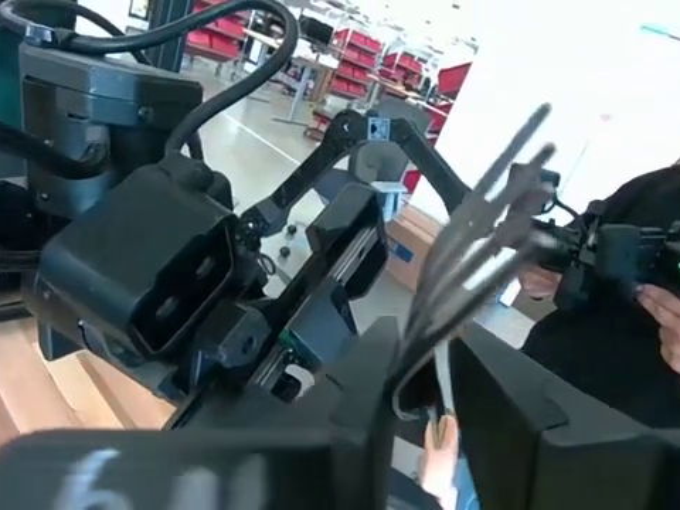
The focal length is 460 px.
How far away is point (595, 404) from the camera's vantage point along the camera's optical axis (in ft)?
0.202

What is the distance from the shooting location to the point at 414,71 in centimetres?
423.2

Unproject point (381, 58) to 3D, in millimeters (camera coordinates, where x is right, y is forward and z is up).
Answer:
(410, 4381, 1879)

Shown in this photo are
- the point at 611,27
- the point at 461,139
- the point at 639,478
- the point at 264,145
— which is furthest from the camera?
the point at 264,145

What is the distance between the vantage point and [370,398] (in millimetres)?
66

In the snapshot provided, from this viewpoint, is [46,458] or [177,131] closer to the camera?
[46,458]

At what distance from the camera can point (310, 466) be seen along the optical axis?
0.036m

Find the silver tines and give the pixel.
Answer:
(517, 148)

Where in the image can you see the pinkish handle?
(438, 442)

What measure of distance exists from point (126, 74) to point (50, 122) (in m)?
0.037

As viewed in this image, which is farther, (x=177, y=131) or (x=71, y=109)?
(x=177, y=131)

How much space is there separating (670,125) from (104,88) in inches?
157.82

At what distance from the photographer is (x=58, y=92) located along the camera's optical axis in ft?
0.628

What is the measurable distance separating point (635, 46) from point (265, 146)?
10.699 ft

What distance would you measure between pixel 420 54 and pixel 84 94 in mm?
4446

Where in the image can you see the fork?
[456, 261]

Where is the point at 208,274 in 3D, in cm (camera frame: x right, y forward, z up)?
(-4.6, 17.0, -0.7)

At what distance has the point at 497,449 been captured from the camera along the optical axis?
0.232ft

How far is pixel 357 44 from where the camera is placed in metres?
4.483

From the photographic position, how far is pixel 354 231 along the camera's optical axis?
225 mm
